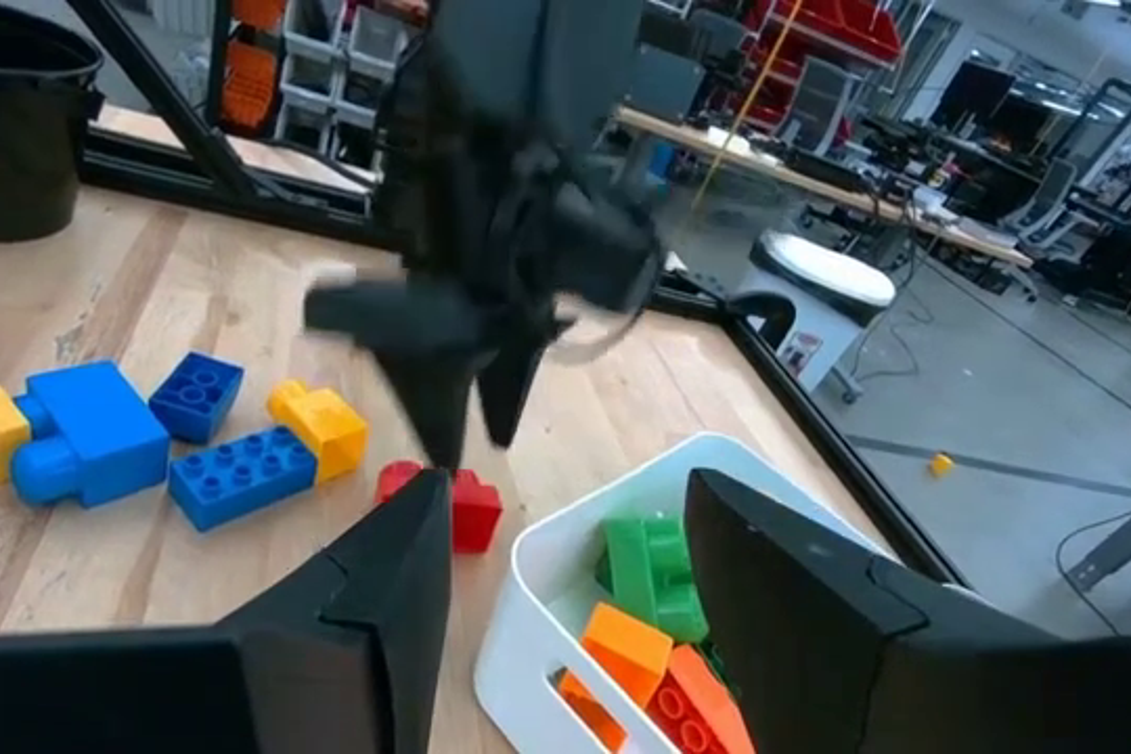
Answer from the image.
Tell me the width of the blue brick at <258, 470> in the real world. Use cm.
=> 3.4
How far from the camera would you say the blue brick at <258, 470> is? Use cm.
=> 33.5
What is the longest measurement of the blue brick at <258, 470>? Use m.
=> 0.066
